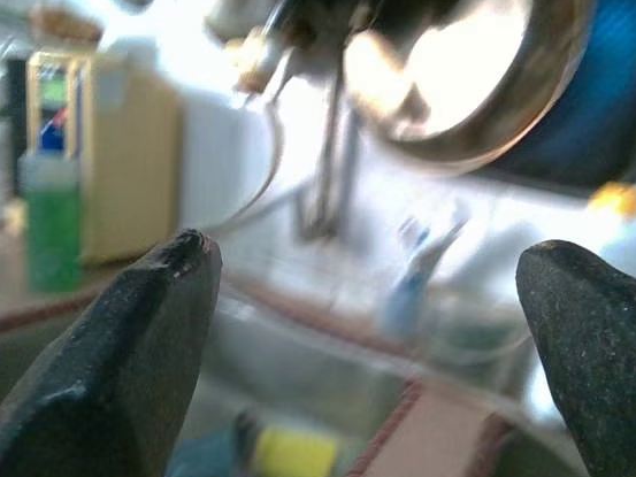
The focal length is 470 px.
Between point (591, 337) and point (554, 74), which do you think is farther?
point (554, 74)

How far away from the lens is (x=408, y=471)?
1.197 ft

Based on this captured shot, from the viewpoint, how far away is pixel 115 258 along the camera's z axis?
69.8 cm

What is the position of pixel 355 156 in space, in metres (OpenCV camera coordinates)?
(0.052, -0.112, 0.628)

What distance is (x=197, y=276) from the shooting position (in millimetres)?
84

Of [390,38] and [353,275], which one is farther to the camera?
[353,275]

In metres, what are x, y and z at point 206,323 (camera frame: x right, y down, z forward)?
(-0.022, 0.017, 0.092)

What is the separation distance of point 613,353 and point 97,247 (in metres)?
0.693

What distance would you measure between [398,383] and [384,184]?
0.829 feet

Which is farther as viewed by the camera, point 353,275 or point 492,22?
point 353,275

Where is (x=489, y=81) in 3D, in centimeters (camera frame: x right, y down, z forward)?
(16.6, -15.3, 43.8)

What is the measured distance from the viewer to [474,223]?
0.558 metres

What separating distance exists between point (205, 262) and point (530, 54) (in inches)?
17.03

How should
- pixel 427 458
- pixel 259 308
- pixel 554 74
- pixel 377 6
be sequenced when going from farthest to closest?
pixel 259 308 → pixel 377 6 → pixel 554 74 → pixel 427 458

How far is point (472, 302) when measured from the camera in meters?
0.485

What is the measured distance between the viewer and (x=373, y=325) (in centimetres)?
58.5

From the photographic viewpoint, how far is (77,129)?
63.0 cm

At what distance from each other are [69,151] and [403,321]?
462 mm

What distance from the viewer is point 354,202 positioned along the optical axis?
0.638 metres

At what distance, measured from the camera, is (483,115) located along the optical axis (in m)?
0.455

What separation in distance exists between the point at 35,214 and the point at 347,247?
0.395 m

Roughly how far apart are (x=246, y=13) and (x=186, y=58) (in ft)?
0.837

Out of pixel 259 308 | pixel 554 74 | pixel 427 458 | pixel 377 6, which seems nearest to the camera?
pixel 427 458
